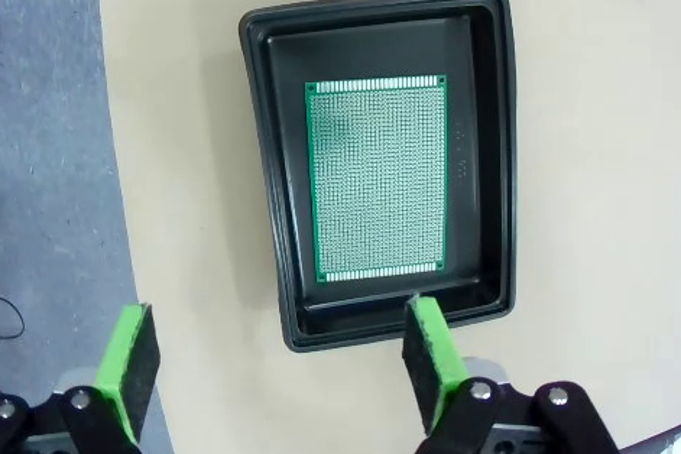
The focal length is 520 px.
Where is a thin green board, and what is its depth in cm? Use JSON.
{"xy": [378, 129], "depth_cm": 28.5}
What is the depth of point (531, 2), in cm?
27.1
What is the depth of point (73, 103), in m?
1.130
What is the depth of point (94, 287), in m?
1.255
